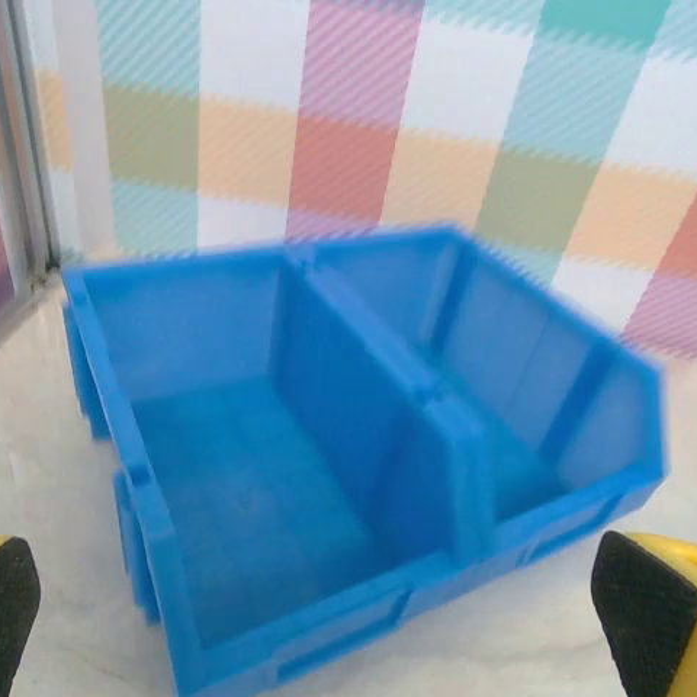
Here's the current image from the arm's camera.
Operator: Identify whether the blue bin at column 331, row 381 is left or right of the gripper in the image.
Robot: Right.
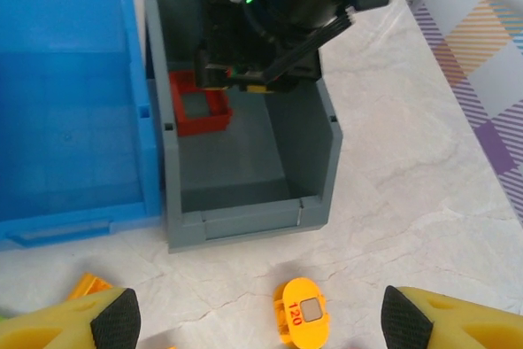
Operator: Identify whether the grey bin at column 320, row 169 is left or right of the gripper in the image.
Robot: Right.
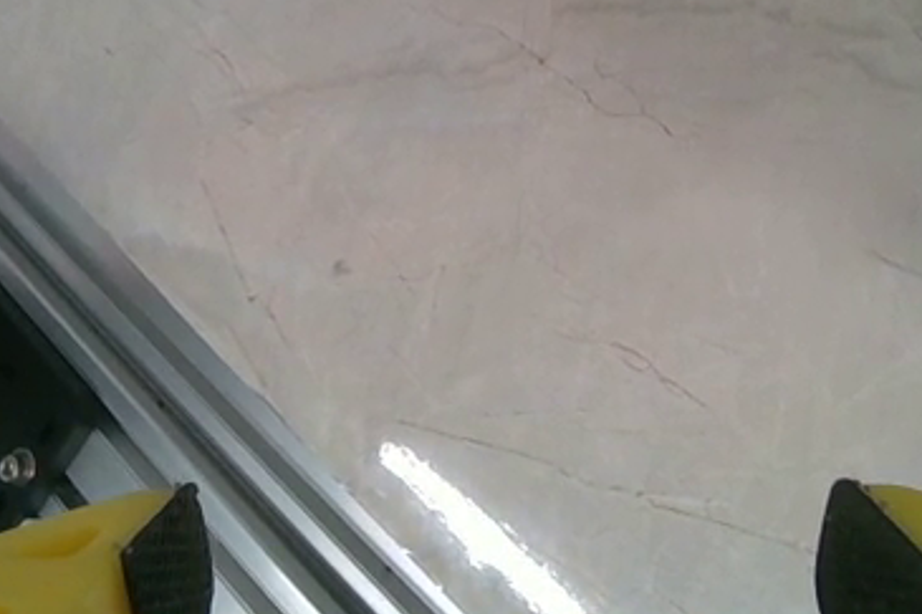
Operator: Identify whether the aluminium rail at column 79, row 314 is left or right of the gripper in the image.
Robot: Left.
